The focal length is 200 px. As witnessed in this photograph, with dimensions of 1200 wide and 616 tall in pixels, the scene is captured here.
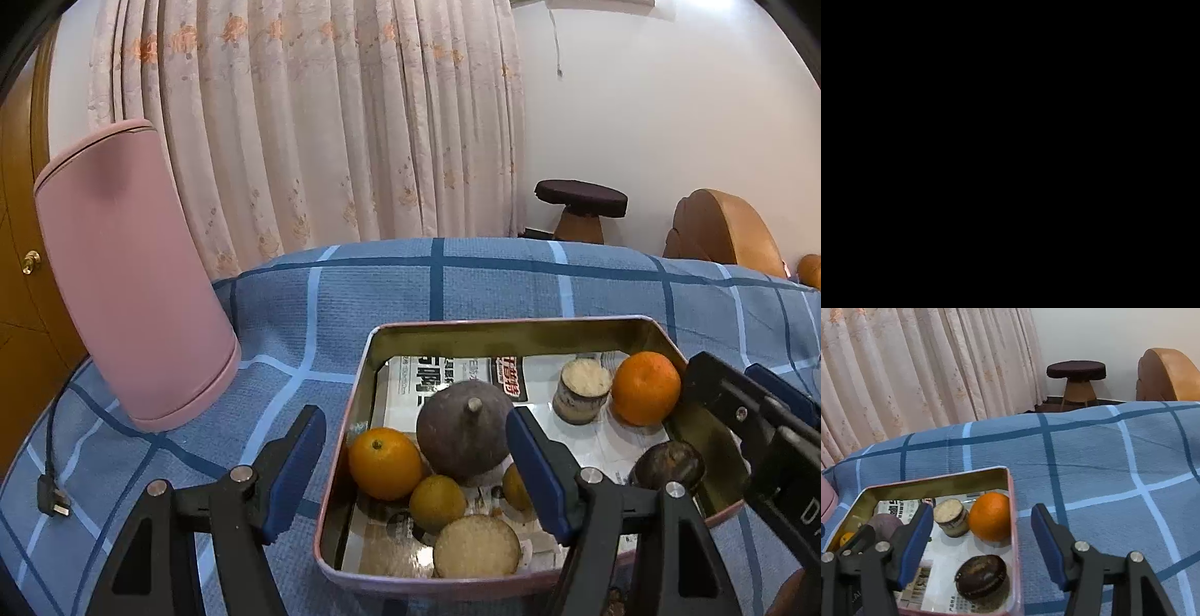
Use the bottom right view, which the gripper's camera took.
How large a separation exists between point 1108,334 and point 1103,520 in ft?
7.67

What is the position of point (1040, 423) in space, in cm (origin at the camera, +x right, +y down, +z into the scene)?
(3.9, -4.9, 25.4)

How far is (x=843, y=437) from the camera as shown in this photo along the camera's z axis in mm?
704

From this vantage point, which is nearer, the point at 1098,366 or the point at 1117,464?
the point at 1117,464

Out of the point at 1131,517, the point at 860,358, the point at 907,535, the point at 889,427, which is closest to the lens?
the point at 907,535

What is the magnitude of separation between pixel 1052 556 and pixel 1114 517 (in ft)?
0.43

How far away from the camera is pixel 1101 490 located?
0.693ft

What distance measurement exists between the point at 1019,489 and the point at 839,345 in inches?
40.73

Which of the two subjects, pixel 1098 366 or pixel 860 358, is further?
pixel 1098 366

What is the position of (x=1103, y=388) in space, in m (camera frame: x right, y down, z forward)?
(1.148, -0.862, 2.119)

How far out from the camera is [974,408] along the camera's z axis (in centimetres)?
143.5

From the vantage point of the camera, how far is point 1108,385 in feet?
6.79

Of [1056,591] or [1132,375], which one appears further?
[1132,375]

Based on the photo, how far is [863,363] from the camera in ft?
2.33

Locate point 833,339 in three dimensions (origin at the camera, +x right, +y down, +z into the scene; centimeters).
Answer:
(-81.3, -59.3, 51.9)

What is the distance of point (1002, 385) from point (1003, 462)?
1603 millimetres

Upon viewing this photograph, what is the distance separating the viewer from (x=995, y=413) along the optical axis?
66.72 inches

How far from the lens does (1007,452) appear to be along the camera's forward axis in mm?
247

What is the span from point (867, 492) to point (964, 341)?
1.32 m

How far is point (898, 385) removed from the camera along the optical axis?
0.94 meters

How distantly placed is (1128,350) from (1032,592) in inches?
96.10

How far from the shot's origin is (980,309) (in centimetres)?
130.2

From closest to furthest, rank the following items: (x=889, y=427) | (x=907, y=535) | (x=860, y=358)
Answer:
1. (x=907, y=535)
2. (x=860, y=358)
3. (x=889, y=427)
